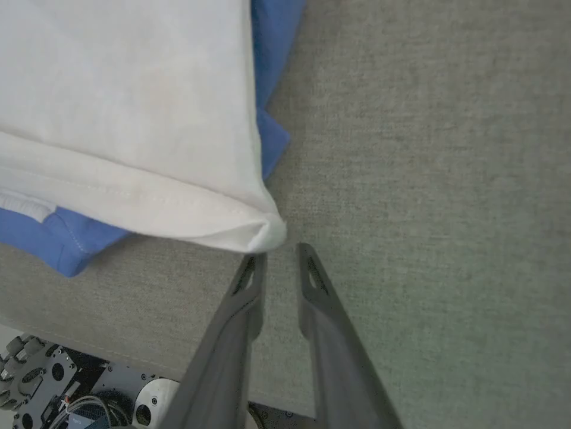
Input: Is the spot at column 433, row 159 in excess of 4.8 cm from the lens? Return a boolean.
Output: True
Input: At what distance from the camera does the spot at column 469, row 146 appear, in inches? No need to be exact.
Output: It's about 4 in away.
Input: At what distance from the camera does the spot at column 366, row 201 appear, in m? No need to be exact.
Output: About 0.10 m.
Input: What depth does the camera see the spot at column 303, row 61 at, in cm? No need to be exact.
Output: I'd estimate 11 cm.
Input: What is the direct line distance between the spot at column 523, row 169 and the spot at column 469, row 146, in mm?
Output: Roughly 17 mm.
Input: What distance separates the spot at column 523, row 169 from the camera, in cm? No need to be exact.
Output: About 9 cm.
